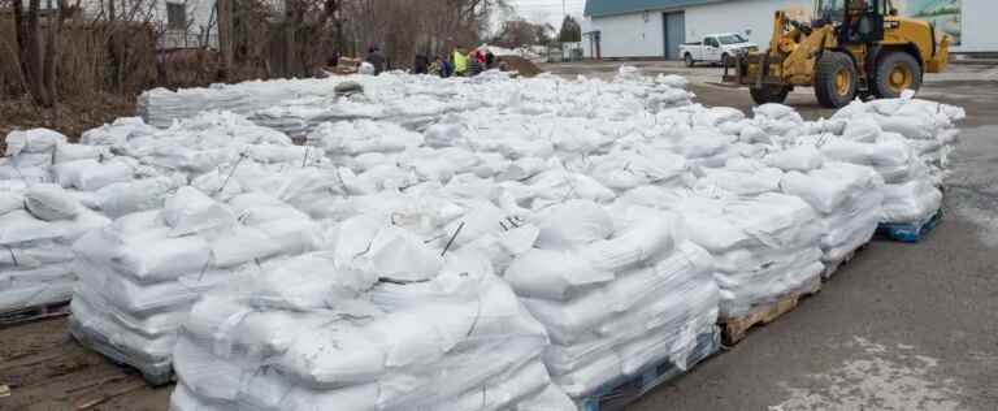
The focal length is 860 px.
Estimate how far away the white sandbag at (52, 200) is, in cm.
471.9
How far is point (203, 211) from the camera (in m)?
3.840
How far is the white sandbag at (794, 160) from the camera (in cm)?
550.4
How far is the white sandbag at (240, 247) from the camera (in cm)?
387.3
